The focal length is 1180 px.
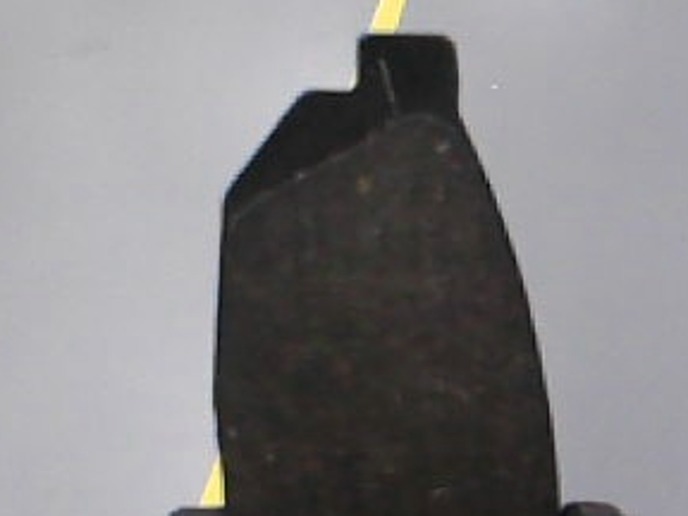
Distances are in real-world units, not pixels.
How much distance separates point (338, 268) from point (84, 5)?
2686 millimetres

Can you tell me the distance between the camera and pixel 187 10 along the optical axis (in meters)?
2.62

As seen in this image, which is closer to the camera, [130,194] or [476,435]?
[476,435]

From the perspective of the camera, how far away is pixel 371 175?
0.408 feet

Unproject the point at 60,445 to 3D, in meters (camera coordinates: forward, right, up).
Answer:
(1.579, -0.375, -0.251)

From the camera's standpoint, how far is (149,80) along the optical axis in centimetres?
237.9

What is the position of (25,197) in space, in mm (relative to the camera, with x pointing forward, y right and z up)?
(2079, -551, 104)

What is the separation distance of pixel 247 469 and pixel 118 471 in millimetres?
1458

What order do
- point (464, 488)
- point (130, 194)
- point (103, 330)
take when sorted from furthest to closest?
point (130, 194) → point (103, 330) → point (464, 488)

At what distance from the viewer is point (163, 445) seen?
1.56 meters

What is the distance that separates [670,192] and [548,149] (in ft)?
0.78

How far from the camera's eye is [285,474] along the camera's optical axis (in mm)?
120

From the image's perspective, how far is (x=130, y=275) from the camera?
1867mm

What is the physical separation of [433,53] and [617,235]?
1.78 meters

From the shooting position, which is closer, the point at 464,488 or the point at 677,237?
the point at 464,488

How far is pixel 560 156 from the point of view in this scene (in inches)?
80.82

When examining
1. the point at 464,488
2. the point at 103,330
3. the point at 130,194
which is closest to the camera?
the point at 464,488

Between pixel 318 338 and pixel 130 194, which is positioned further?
pixel 130 194

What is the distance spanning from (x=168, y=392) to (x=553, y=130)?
0.89 m

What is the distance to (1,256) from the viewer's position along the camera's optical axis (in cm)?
194.1

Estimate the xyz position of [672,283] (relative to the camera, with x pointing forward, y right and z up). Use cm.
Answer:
(175.5, 49.4, -3.8)

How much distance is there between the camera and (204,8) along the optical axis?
262.9cm
